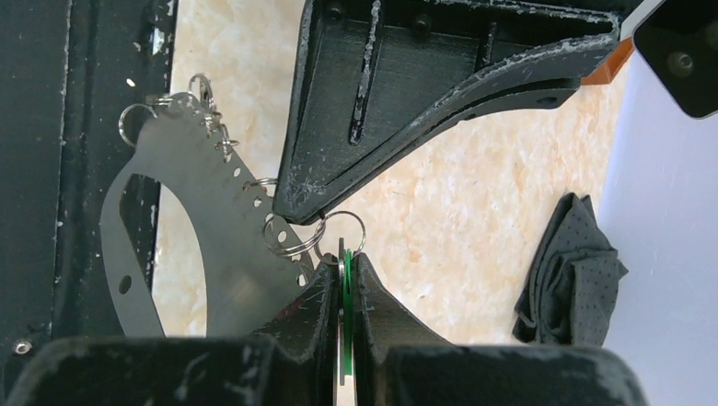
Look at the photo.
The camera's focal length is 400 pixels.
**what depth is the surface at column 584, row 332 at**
I'd estimate 0.606 m.

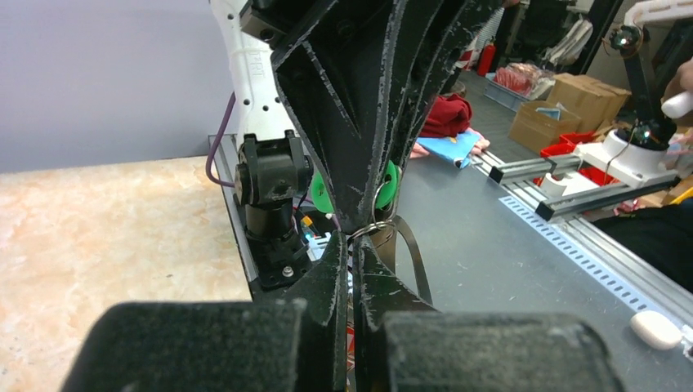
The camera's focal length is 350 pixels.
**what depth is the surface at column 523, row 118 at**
I'd estimate 2.957 m.

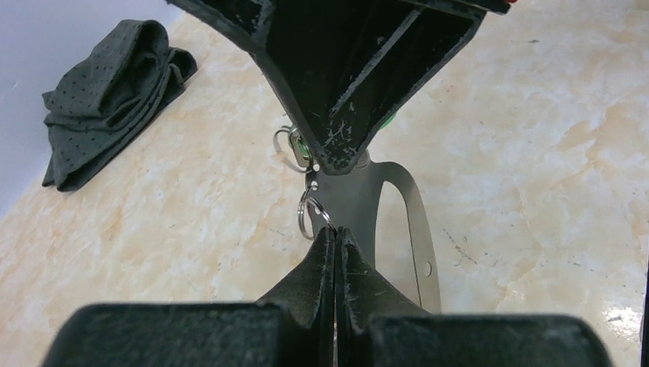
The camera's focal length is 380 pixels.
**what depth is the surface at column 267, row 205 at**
I'd estimate 0.332 m.

